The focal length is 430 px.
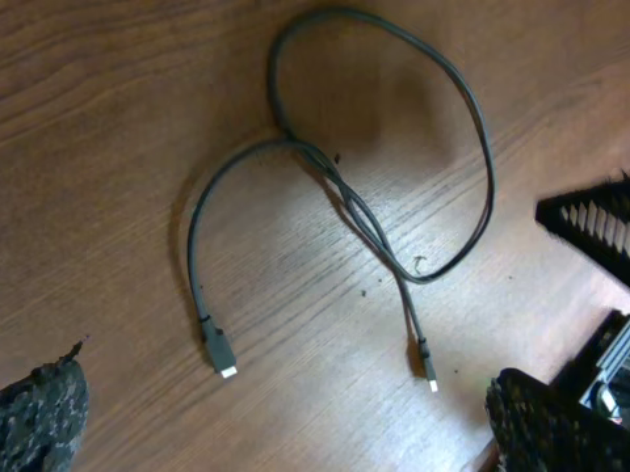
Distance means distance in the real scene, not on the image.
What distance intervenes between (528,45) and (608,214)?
0.19m

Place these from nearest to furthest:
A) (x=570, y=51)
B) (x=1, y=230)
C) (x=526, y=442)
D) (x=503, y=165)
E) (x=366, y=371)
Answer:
(x=526, y=442)
(x=1, y=230)
(x=366, y=371)
(x=503, y=165)
(x=570, y=51)

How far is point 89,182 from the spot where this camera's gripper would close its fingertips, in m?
0.14

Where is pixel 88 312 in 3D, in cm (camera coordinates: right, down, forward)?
(-10.4, 3.5, 19.0)

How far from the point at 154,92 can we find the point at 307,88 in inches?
3.29

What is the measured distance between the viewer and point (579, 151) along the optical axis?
1.403 ft

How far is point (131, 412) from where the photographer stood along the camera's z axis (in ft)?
0.70

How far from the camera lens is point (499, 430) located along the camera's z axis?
0.10 metres

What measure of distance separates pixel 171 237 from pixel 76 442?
0.411ft

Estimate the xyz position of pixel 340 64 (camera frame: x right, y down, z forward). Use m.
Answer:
(0.014, -0.097, 0.243)

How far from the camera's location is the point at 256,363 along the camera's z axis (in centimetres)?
25.1

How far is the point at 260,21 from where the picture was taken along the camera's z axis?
210 mm

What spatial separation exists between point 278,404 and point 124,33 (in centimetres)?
22.1

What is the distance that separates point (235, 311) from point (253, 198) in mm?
64

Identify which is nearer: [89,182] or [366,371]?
[89,182]

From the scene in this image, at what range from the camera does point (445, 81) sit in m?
0.30

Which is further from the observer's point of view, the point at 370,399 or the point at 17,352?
the point at 370,399

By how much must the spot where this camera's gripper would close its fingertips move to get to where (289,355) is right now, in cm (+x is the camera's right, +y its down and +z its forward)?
(-1.1, 4.1, 17.0)

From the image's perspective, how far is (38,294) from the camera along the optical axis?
0.18 m

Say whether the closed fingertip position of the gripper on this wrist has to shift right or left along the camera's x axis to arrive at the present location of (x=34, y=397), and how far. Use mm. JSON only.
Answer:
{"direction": "left", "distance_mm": 45}

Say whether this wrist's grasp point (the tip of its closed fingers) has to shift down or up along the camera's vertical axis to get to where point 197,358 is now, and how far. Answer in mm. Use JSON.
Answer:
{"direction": "down", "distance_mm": 32}

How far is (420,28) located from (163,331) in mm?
239

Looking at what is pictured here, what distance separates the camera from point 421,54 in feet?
0.91

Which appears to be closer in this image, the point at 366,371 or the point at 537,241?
the point at 366,371

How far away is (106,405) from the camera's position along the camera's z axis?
0.20 meters

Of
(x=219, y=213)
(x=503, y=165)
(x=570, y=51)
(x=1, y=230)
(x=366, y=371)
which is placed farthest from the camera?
(x=570, y=51)

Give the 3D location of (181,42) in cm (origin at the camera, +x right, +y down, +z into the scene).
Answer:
(-6.0, -8.8, 19.0)
